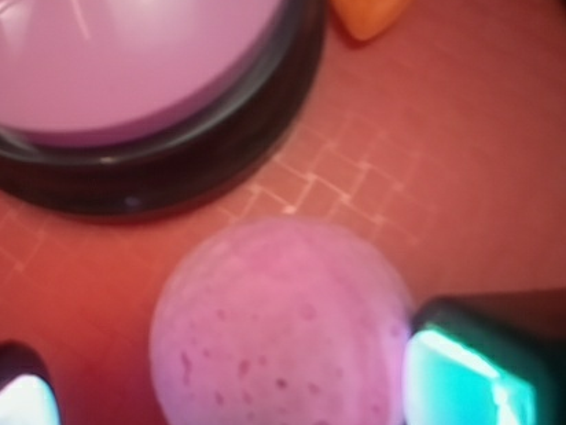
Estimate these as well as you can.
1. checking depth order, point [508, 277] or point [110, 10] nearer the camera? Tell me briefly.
That would be point [110, 10].
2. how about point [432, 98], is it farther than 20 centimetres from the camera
No
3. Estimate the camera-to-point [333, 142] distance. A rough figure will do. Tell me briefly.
The depth is 10 centimetres.
